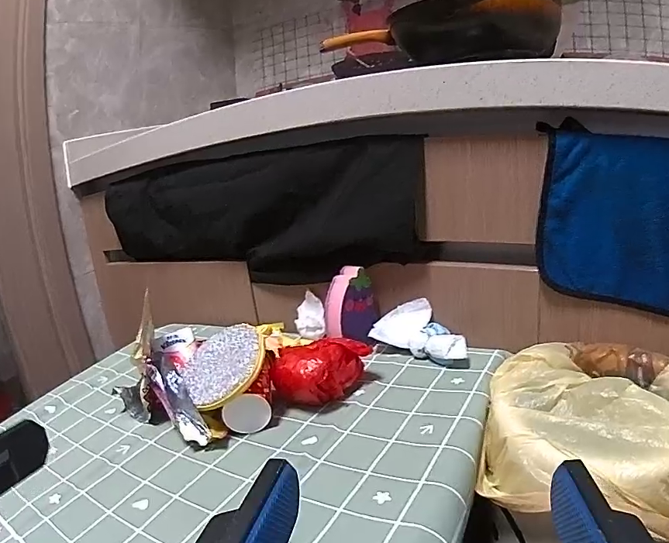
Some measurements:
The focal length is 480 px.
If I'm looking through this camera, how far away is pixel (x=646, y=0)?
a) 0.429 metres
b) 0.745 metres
b)
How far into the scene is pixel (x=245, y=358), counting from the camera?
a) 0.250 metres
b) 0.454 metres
b)
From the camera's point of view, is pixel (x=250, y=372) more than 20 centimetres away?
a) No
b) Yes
b)
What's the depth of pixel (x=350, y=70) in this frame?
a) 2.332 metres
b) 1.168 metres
b)
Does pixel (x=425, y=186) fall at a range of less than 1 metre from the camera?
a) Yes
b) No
a)
